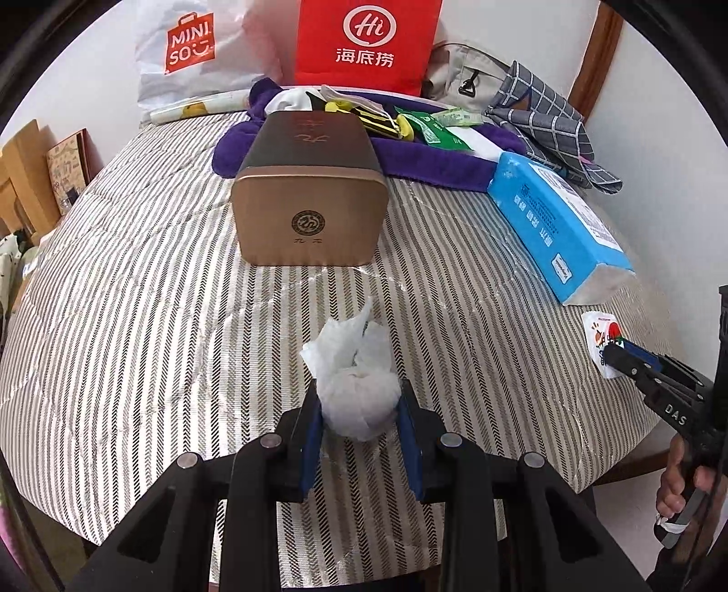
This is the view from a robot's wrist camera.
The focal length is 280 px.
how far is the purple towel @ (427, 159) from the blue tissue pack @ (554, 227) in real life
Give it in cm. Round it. ~13 centimeters
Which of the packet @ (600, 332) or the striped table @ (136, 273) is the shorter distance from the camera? The striped table
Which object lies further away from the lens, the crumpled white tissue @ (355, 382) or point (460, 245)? Point (460, 245)
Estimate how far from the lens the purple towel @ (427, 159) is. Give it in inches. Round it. ~9 inches
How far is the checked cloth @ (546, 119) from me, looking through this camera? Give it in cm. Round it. ~28 centimeters
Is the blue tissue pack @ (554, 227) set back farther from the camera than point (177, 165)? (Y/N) N
